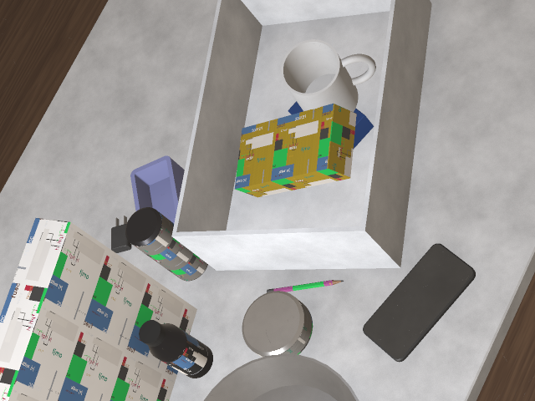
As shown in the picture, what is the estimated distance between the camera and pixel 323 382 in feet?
4.786

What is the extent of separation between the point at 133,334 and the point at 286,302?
19.2 cm

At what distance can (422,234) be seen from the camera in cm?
150.5

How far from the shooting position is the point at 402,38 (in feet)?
5.036

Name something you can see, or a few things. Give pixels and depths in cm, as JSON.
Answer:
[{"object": "box", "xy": [296, 151], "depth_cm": 153.2}, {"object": "phone", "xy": [419, 302], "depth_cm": 146.0}]

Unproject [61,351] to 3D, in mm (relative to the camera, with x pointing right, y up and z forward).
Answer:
(-231, -169, 1369)

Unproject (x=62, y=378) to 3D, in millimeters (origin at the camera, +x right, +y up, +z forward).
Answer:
(-231, -201, 1375)

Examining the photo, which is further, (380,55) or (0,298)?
(0,298)

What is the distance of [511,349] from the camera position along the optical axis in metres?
2.356

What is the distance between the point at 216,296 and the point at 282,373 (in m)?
0.167

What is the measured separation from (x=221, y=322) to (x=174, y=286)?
0.096 m

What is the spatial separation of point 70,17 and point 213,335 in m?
1.878

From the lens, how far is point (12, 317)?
1344 mm

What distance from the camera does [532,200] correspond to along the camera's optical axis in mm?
1458

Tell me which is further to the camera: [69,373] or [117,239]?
[117,239]

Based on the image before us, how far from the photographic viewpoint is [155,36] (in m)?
1.840

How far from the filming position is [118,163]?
1.769 m

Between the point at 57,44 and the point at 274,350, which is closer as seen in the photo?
the point at 274,350
